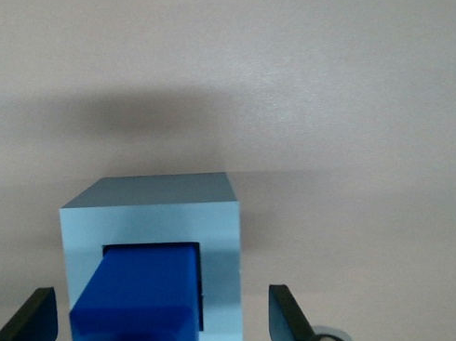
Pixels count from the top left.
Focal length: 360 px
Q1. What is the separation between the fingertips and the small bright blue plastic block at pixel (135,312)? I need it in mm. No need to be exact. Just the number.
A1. 28

